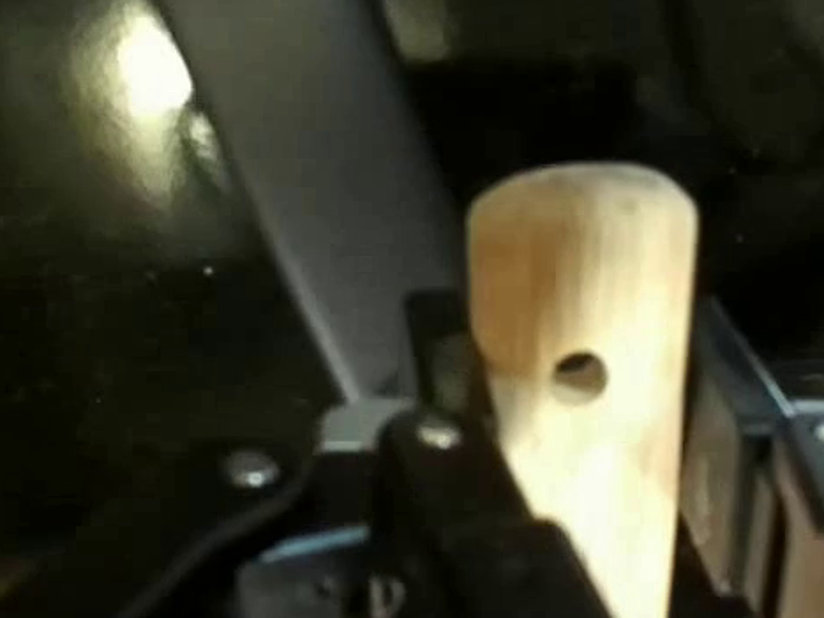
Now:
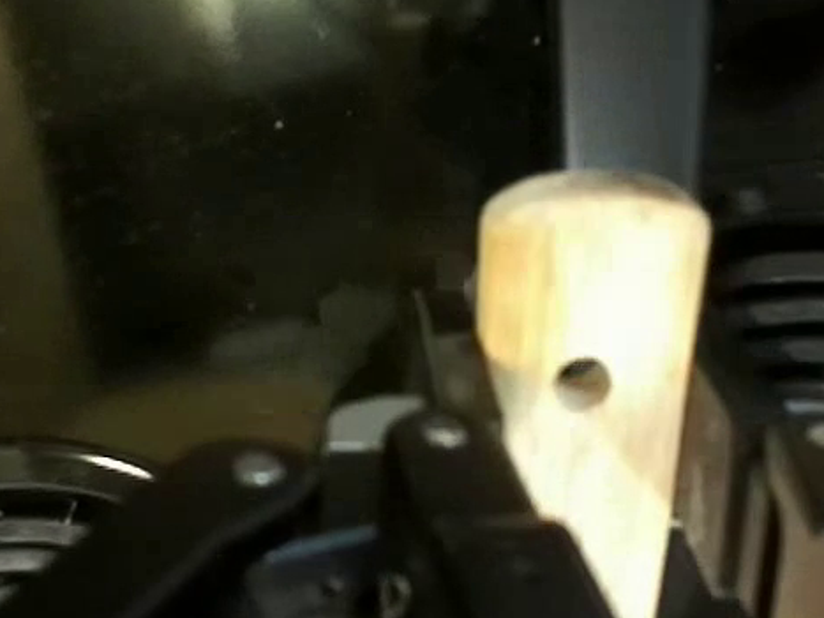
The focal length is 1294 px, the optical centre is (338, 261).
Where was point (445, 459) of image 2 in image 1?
on the gripper
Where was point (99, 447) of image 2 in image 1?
out of view
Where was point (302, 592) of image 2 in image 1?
on the gripper
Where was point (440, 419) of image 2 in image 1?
on the gripper
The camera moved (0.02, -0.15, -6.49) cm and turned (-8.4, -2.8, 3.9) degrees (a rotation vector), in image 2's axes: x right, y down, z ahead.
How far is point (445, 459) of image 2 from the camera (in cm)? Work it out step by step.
Same point in image 1: it moves with the camera, so can't triangulate
Depth by eye ≈ 12.4 cm
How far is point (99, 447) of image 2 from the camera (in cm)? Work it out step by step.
Same point in image 1: out of view, so can't triangulate
Depth by eye ≈ 39.2 cm
